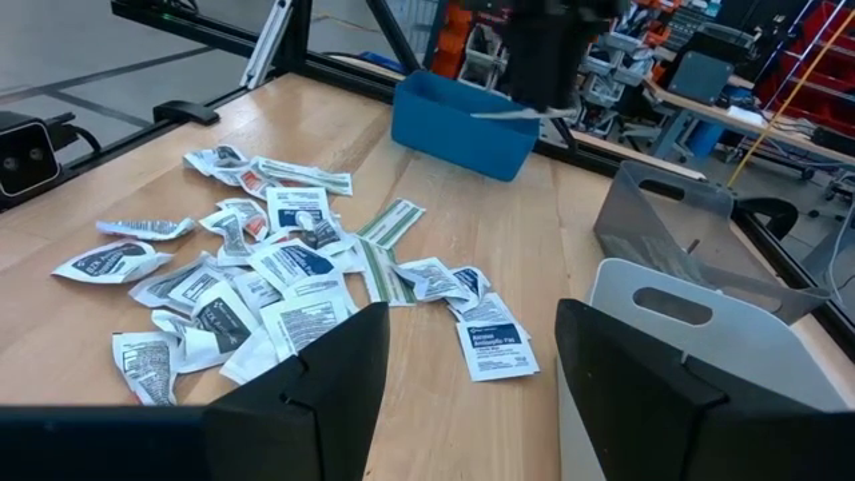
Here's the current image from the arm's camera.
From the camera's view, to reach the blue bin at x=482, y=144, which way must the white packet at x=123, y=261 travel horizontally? Right
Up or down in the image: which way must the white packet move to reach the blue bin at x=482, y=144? Up
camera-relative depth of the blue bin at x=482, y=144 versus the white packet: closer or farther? Farther
